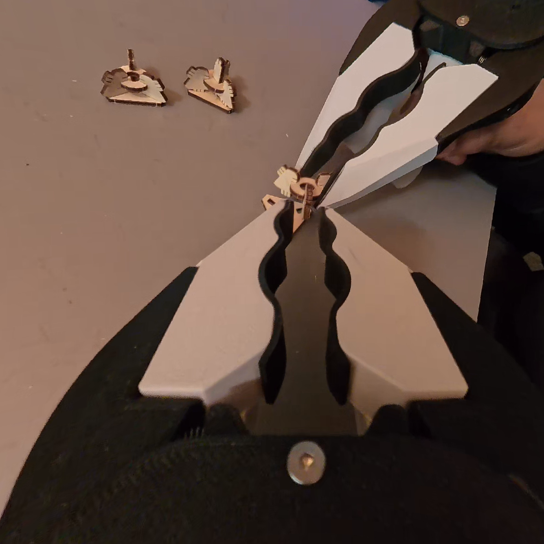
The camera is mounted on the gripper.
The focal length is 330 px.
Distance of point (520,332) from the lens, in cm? That's 20 cm.
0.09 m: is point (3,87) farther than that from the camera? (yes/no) Yes
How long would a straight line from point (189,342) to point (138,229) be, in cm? They're about 10 cm apart.
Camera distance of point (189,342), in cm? Its depth is about 8 cm.
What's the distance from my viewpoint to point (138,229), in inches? Approximately 6 in.
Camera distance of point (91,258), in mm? Estimated at 155 mm.
